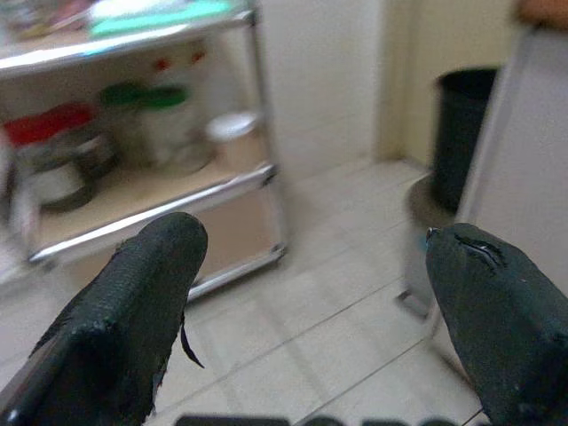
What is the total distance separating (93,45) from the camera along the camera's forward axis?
2.059 ft

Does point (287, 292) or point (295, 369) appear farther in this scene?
point (287, 292)

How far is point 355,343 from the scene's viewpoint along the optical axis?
0.918 metres

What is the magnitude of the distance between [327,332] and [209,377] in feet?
1.044

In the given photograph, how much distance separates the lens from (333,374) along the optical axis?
0.866m

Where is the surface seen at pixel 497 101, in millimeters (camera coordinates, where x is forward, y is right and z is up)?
(483, 280, 149)

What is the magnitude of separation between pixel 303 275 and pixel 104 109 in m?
0.708

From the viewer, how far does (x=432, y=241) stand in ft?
0.324

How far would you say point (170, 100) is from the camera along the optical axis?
859mm

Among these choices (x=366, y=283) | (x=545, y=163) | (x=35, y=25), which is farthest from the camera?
(x=366, y=283)

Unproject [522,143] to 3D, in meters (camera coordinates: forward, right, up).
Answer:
(0.480, 0.311, 0.093)

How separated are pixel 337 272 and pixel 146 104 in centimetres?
69.5

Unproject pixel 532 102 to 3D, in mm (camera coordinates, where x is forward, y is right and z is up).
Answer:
(448, 303, 137)

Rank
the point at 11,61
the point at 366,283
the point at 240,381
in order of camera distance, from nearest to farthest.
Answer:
the point at 11,61
the point at 240,381
the point at 366,283

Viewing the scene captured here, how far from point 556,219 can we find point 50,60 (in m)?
0.812

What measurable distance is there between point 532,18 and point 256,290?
0.884 m

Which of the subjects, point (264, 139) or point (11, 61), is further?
point (264, 139)

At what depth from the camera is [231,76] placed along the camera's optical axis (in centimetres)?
90.0

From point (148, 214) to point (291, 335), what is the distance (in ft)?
1.553

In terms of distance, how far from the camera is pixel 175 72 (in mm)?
949

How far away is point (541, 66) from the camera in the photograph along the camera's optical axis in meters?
0.423

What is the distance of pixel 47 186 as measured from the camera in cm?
81.5
